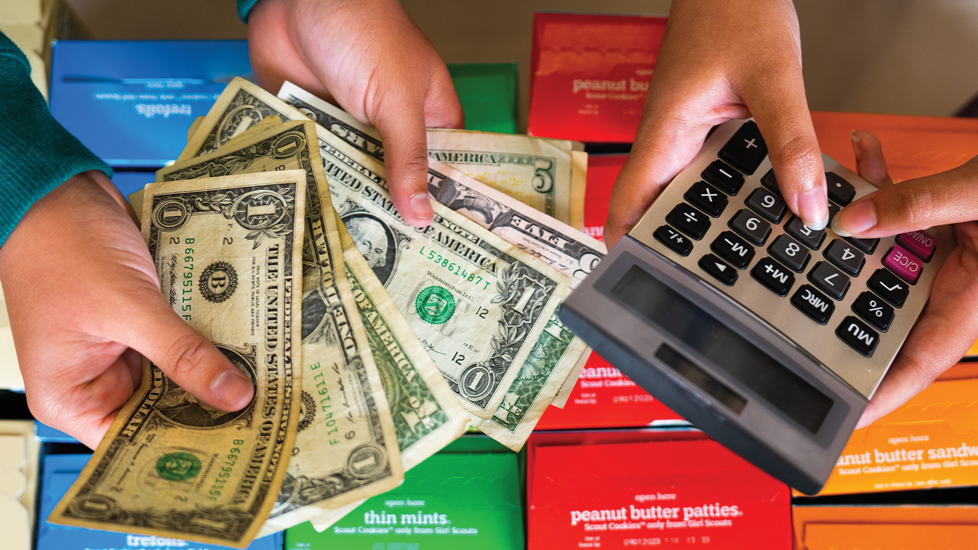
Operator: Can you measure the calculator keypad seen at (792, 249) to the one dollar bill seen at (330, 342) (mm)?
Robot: About 199 mm apart.
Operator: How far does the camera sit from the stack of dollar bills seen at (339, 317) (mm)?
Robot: Roughly 289 mm.
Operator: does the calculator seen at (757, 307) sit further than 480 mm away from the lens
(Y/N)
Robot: N
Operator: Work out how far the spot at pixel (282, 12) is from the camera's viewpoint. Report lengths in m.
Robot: It's about 0.356 m away.
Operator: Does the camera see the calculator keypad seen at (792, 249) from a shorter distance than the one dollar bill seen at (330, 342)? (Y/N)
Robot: Y
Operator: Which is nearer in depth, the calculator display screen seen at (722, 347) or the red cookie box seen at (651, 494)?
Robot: Pretty sure it's the calculator display screen.
